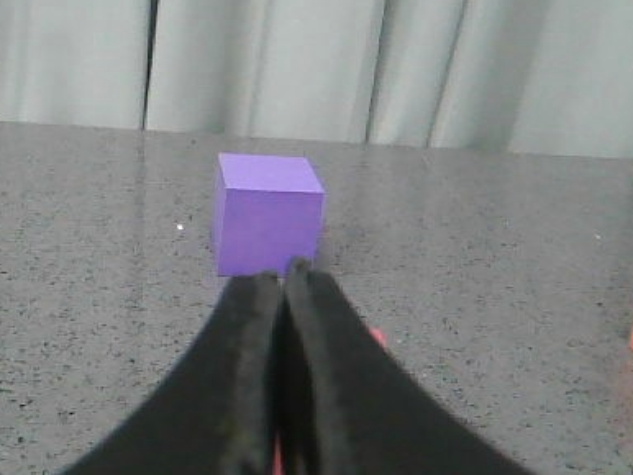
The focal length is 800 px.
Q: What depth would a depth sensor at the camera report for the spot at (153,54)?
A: About 27.8 inches
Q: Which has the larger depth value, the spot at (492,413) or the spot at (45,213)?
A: The spot at (45,213)
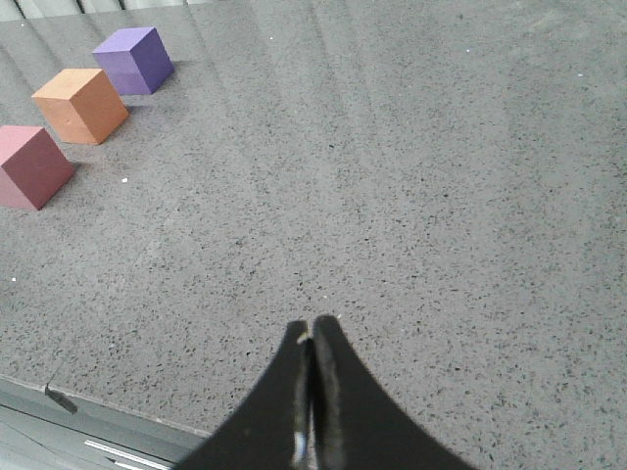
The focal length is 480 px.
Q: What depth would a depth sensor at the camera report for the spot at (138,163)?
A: About 19.9 inches
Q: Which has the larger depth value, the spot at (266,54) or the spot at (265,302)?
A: The spot at (266,54)
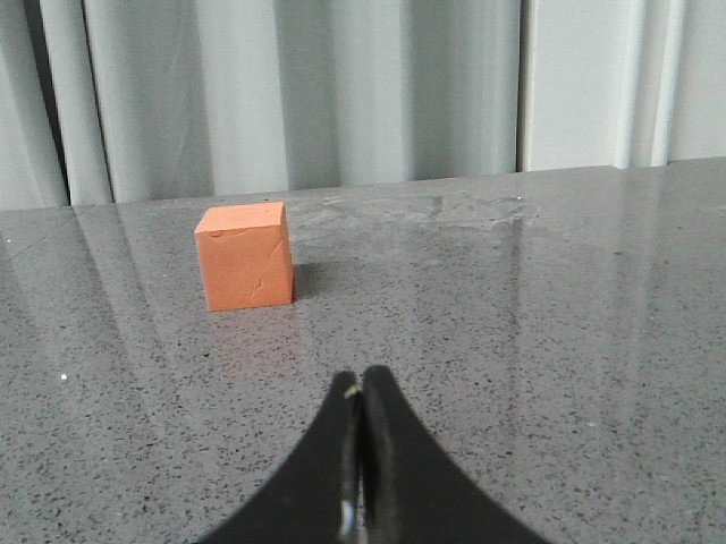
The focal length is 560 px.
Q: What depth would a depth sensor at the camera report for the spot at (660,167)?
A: About 28.0 inches
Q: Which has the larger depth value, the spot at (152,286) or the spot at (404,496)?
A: The spot at (152,286)
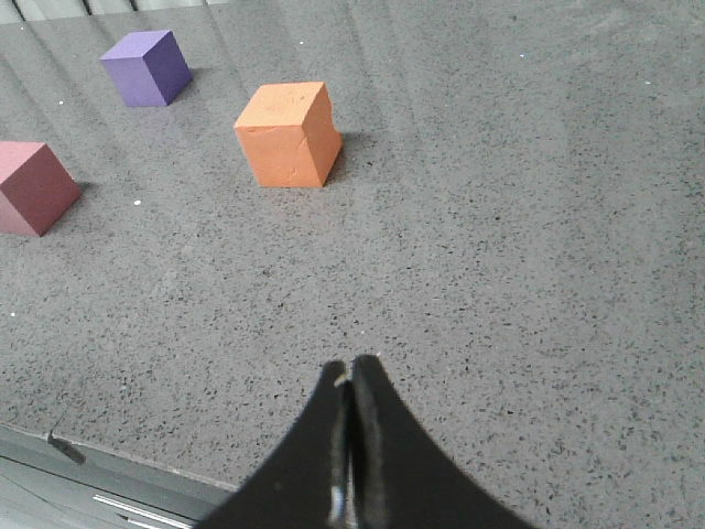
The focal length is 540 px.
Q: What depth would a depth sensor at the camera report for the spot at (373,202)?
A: About 16.6 inches
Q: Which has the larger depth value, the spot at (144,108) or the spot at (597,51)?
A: The spot at (144,108)
